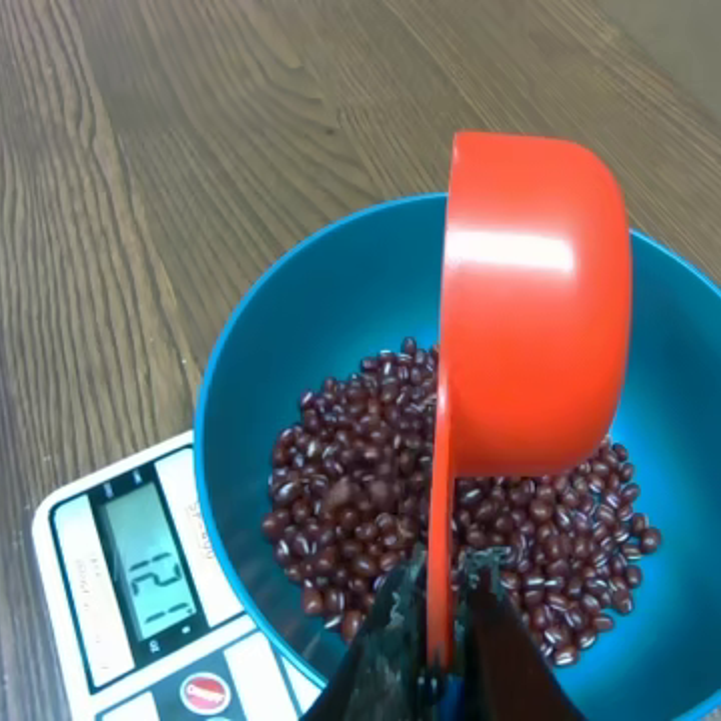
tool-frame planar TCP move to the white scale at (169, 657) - left by 93mm and down by 101mm
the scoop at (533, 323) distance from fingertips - 41mm
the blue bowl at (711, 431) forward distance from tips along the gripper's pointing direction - 113mm
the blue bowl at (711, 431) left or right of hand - right
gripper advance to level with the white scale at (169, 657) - 75mm
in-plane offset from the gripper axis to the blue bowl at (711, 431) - right by 82mm and down by 40mm
